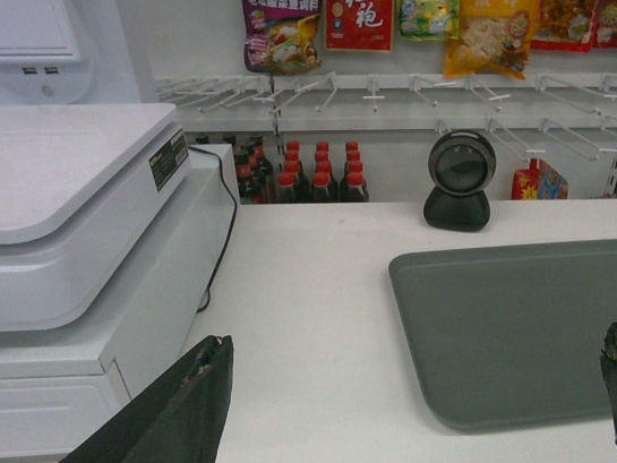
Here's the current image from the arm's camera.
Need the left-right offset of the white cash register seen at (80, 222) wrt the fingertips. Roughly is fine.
20 cm to the left
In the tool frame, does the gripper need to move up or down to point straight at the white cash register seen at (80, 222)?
down
